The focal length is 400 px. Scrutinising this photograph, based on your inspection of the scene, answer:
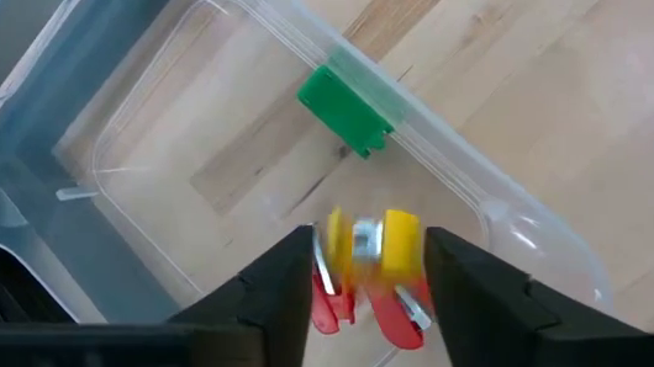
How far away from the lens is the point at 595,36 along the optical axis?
0.150 meters

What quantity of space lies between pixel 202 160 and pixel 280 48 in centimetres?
6.5

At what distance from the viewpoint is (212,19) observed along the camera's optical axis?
187 millimetres

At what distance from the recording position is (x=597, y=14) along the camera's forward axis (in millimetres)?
150

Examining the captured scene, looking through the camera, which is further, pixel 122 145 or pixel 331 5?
pixel 122 145

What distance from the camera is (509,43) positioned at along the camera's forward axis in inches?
6.21

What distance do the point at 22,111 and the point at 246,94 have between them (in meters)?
0.102

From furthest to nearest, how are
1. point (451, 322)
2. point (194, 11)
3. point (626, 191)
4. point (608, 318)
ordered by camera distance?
point (194, 11)
point (626, 191)
point (451, 322)
point (608, 318)

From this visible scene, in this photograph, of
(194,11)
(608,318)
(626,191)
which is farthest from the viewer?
(194,11)

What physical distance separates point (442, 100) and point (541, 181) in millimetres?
52

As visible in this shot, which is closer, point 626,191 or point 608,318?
point 608,318

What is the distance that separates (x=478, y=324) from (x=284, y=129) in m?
0.128

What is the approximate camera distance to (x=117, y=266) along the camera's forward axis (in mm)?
199

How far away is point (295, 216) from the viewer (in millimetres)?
184

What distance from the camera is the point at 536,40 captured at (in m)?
0.155

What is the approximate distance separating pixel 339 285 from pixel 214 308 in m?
0.069

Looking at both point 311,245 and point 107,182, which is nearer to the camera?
point 311,245

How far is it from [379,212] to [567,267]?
0.259 feet

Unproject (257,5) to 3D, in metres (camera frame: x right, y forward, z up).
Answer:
(-0.032, 0.181, 0.081)

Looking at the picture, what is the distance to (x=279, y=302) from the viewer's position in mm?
67

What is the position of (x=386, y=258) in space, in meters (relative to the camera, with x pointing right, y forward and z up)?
(0.018, 0.118, -0.022)

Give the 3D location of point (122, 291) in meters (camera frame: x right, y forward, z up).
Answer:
(-0.099, 0.194, -0.052)

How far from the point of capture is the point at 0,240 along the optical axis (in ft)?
0.599
